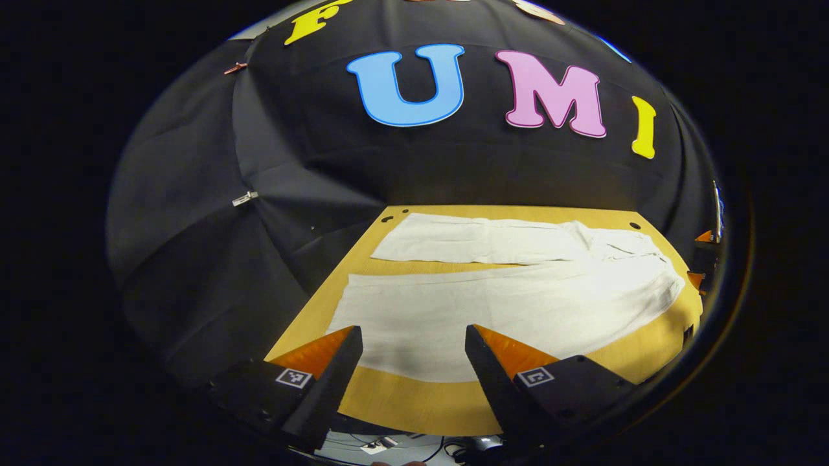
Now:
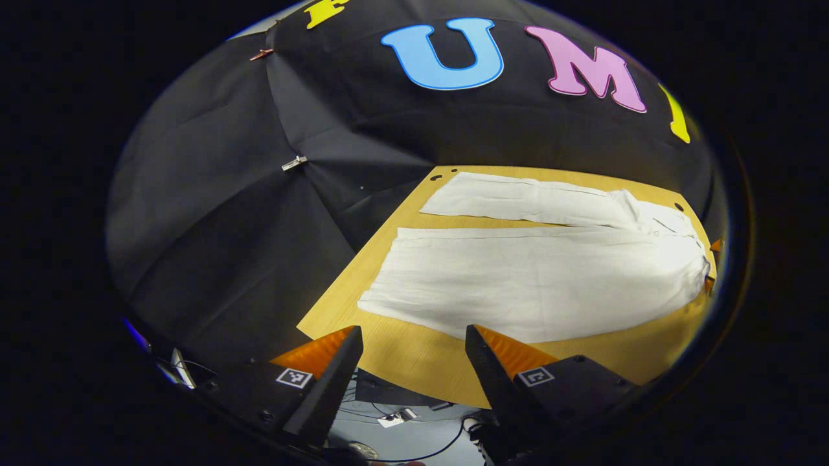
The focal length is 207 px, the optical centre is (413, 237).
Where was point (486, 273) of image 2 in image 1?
[440, 319]
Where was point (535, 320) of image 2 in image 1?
hidden
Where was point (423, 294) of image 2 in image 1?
[378, 343]
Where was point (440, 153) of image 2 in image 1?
[391, 192]
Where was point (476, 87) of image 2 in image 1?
[433, 123]
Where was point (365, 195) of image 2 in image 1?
[316, 235]
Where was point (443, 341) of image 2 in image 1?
[405, 383]
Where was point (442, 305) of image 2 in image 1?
[398, 350]
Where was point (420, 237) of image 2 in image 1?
[371, 284]
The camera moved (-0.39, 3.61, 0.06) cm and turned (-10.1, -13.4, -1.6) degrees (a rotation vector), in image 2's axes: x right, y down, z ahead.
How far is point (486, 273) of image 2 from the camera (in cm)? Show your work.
Same point in image 1: (440, 319)
Lens distortion: too large to triangulate
Depth by eye ≈ 35.5 cm
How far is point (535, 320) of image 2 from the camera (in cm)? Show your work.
Same point in image 1: hidden, so can't triangulate
Depth by eye ≈ 25.4 cm
